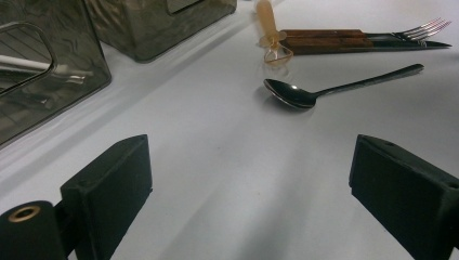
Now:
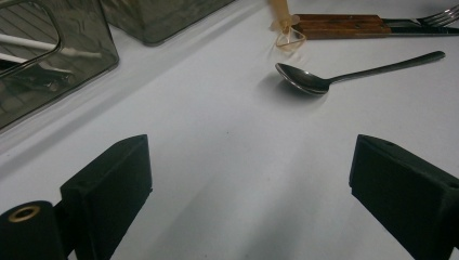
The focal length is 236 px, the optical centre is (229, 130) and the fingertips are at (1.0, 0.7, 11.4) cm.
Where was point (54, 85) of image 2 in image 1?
[49, 102]
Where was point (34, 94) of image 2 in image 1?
[26, 114]
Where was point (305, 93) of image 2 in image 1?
[292, 108]
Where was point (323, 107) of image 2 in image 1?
[311, 120]
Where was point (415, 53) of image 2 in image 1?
[396, 66]
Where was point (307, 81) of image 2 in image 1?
[295, 96]
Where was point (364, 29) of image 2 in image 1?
[347, 44]
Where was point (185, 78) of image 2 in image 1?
[176, 94]
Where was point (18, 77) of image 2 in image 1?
[14, 96]
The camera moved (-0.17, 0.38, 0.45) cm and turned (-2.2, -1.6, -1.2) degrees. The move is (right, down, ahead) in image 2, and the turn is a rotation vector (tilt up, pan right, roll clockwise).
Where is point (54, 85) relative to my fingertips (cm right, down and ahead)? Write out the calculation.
Match in image 1: (49, 102)
Lens distortion: small
Corrected for the turn = (49, 102) rotated by (2.2, 1.6, 1.2) degrees = (59, 90)
Disparity in x = 59 - 54 = 5 px, too small to triangulate
Depth ≈ 15.2 cm
Right of the camera ≈ -11.4 cm
Down from the camera ≈ -3.0 cm
From the fingertips = (right, down, depth) - fingertips = (-11.4, -3.0, 15.2) - (1.0, 0.7, 11.4) = (-12.4, -3.7, 3.8) cm
Between the fingers? no
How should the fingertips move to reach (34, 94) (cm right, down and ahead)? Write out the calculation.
Match in image 1: (26, 114)
Lens distortion: small
Corrected for the turn = (26, 114) rotated by (2.2, 1.6, 1.2) degrees = (37, 101)
Disparity in y = 101 - 94 = 7 px, too small to triangulate
Depth ≈ 14.5 cm
Right of the camera ≈ -12.2 cm
Down from the camera ≈ -2.2 cm
From the fingertips = (right, down, depth) - fingertips = (-12.2, -2.2, 14.5) - (1.0, 0.7, 11.4) = (-13.2, -2.9, 3.1) cm
Between the fingers? no
